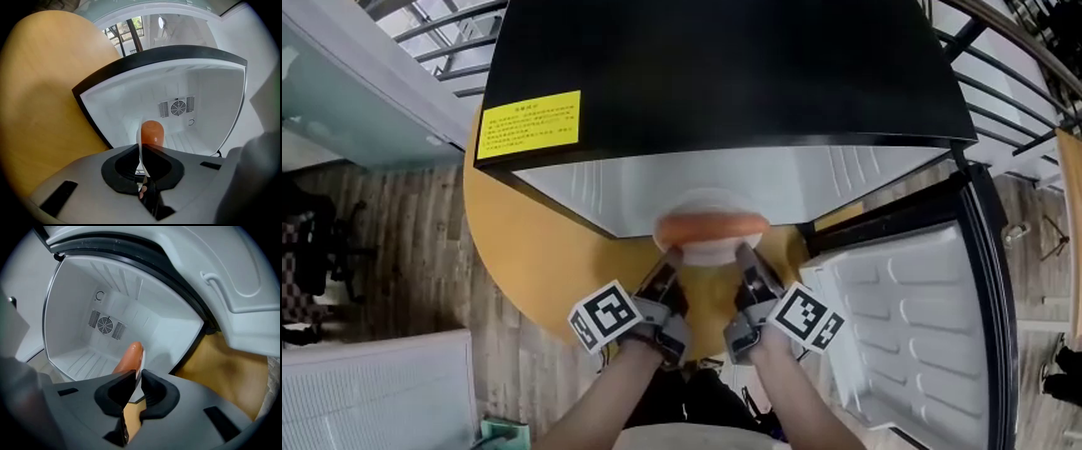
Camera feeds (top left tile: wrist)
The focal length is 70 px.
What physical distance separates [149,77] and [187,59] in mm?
216

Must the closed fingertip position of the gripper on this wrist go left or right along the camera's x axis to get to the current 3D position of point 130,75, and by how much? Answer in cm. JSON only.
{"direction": "left", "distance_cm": 2.5}

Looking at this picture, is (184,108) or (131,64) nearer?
(131,64)

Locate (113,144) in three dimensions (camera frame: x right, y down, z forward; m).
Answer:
(-0.082, 0.098, 0.175)

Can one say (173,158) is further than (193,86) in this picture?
No

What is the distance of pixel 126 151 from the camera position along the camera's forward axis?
80mm

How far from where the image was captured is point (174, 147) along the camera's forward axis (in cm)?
31.9

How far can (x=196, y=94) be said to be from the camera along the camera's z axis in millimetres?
278

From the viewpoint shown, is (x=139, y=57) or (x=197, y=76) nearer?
(x=139, y=57)

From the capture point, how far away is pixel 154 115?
36.6 centimetres

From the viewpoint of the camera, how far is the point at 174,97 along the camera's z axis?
0.997ft

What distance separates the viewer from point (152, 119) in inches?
14.95

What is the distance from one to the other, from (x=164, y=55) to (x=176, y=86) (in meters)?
0.247

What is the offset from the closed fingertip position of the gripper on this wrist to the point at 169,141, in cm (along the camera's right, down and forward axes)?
(16.5, 12.8, 25.8)

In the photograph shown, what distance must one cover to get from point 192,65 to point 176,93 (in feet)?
0.777

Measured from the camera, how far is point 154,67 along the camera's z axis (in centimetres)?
8.2

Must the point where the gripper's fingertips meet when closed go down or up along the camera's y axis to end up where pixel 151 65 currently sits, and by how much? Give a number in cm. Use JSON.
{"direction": "up", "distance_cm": 11.8}

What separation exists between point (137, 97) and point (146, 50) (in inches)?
9.98

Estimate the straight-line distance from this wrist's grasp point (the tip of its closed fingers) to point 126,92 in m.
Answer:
0.258

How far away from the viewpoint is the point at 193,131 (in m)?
0.354

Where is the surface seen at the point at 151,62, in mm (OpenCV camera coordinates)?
(14, -69, 78)

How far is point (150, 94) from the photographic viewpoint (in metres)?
0.310

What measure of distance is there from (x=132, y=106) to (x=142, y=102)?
0.192 ft

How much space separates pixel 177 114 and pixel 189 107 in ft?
0.272

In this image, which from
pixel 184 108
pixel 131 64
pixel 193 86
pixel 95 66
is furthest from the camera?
pixel 184 108

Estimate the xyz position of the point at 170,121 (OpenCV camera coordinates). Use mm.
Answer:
(174, 57, 375)

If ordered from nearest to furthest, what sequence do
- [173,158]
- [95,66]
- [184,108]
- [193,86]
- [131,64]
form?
[173,158] → [131,64] → [95,66] → [193,86] → [184,108]
